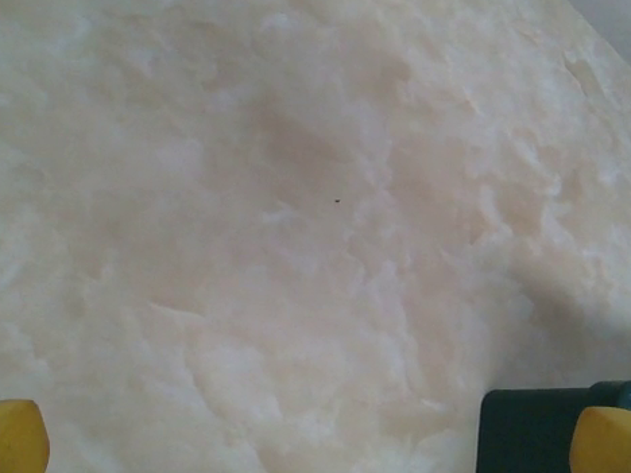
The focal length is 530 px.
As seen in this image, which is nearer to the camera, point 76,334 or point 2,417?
point 2,417

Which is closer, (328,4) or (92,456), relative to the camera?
(92,456)

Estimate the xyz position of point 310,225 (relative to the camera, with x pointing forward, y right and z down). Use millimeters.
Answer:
(251, -2, -5)

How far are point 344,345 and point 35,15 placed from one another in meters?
0.19

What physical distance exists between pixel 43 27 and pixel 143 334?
0.13 m

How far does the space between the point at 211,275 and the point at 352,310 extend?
0.228 ft

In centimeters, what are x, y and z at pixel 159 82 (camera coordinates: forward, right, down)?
(23.5, -6.9, -6.9)

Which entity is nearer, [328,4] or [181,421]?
[181,421]

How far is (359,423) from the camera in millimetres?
236

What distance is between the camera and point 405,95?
0.30m

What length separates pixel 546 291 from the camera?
31.4cm

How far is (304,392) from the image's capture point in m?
0.23

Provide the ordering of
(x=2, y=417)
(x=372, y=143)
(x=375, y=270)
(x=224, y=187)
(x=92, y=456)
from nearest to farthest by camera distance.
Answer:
(x=2, y=417) < (x=92, y=456) < (x=224, y=187) < (x=375, y=270) < (x=372, y=143)

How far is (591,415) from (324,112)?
0.688ft

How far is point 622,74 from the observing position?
1.373 ft

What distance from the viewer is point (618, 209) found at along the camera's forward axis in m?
0.37

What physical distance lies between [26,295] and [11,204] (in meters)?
0.04

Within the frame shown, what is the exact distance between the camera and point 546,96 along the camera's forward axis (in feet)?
1.20

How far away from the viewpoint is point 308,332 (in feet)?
0.77

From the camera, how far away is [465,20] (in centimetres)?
34.6

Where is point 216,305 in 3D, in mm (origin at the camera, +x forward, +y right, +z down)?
(220, -41, 29)

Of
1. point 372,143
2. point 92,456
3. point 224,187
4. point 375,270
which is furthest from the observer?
point 372,143

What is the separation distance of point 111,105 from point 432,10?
0.21m
